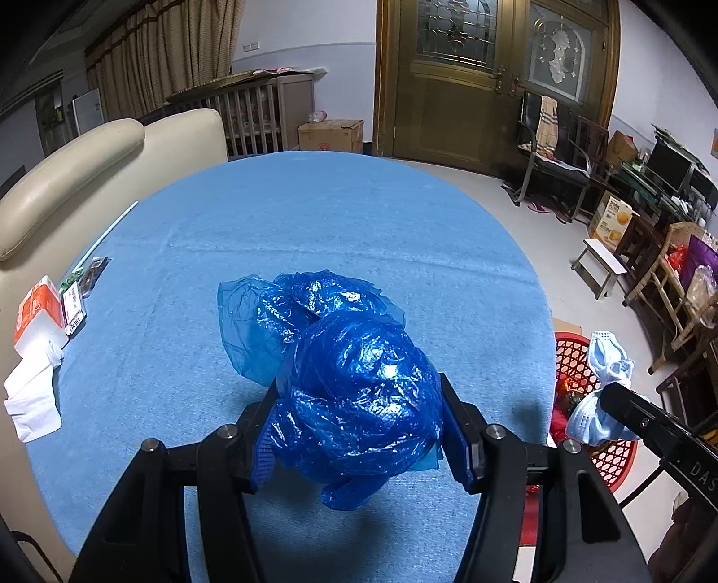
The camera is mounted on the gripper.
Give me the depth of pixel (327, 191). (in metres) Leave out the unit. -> 0.431
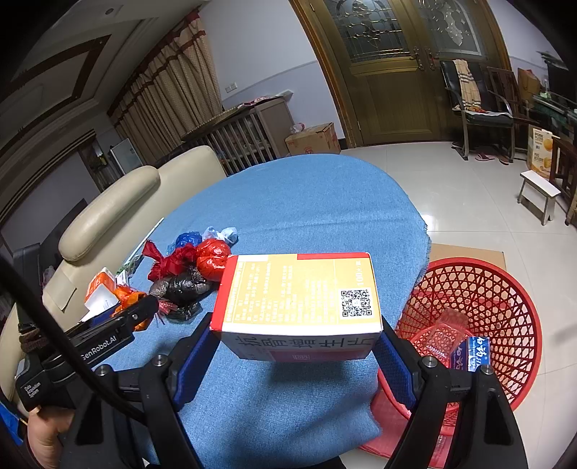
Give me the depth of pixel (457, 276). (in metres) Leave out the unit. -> 0.260
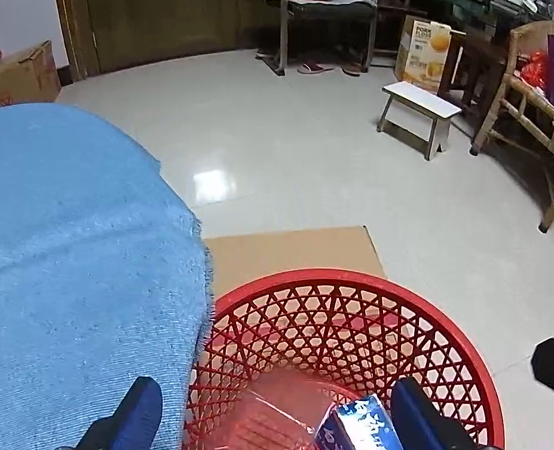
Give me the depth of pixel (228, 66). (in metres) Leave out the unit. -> 2.133
